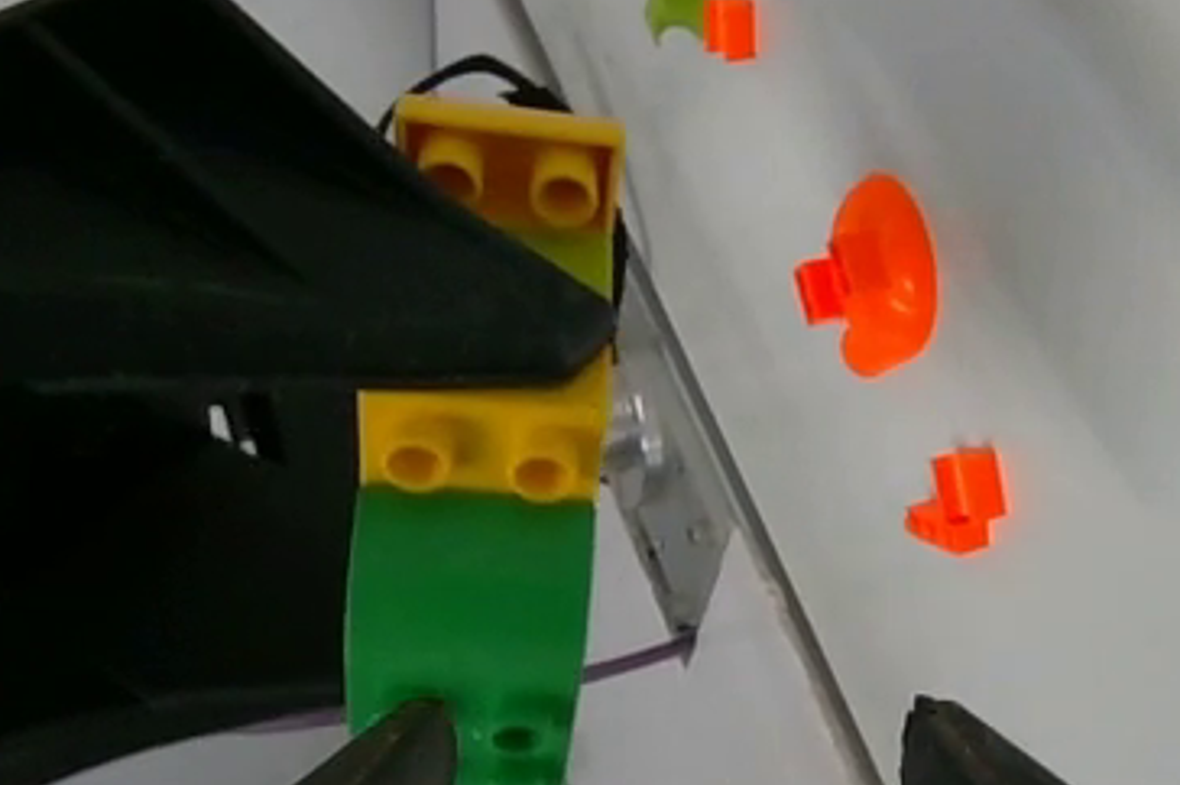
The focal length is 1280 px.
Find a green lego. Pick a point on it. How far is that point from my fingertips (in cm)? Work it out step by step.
Where the fingertips would meet: at (677, 720), depth ~ 14.9 cm
Green lego: at (471, 582), depth ~ 16.6 cm
Ahead = object depth - fingertip depth = 16.6 - 14.9 = 1.7 cm
Right of the fingertips ~ -2.7 cm
Down from the fingertips ~ -1.5 cm
Straight-line distance = sqrt(ahead**2 + right**2 + down**2) = sqrt(1.7**2 + (-2.7)**2 + (-1.5)**2) = 3.5 cm
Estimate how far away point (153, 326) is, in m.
0.15
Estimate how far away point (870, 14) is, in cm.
30.1
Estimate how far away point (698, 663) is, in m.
0.55
